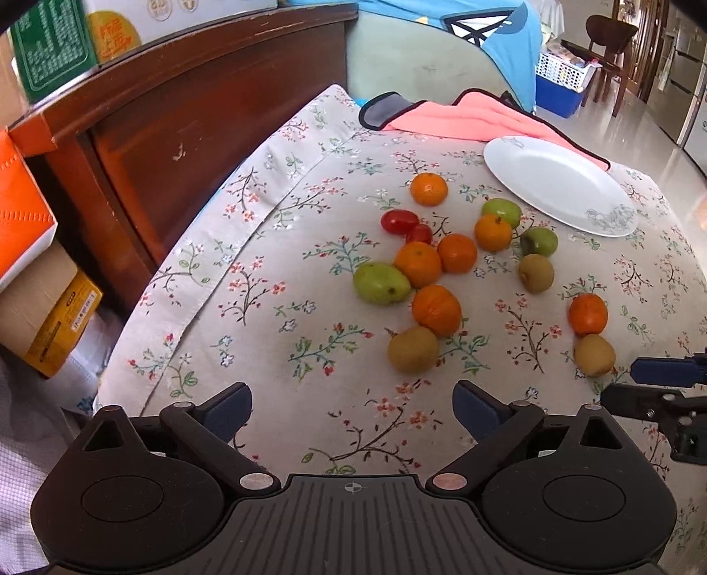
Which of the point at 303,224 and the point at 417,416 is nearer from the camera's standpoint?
the point at 417,416

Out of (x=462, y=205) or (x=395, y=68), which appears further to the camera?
(x=395, y=68)

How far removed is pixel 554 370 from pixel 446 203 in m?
0.177

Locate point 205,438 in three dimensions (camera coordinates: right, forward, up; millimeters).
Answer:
(-38, 74, -34)

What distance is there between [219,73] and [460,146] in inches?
11.60

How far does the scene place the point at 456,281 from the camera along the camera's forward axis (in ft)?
0.768

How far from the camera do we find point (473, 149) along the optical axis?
36.7cm

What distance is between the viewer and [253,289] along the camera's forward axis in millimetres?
238

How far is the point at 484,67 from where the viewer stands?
38.1 cm

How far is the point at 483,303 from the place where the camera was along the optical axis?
8.76 inches

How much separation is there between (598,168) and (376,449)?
0.447m

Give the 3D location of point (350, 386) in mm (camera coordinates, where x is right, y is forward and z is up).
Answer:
(-2, 190, -47)

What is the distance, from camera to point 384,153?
35.0 centimetres

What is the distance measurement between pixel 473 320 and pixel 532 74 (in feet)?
1.450

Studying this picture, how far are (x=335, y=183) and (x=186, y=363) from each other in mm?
216

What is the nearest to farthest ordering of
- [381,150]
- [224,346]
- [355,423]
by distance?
[355,423]
[224,346]
[381,150]

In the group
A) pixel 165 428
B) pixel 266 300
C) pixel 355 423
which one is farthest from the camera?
pixel 266 300

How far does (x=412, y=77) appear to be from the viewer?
0.441 metres

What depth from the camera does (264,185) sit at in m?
0.287

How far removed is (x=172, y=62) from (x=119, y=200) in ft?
0.364

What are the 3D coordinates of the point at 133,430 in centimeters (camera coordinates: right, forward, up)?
(-6.0, 7.0, -3.3)

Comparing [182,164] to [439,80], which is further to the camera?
[439,80]

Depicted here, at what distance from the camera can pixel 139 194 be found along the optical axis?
20.6cm
